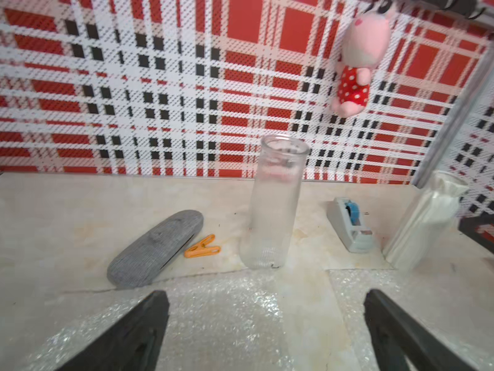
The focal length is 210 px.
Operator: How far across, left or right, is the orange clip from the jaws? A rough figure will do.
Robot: Left: 4 inches.
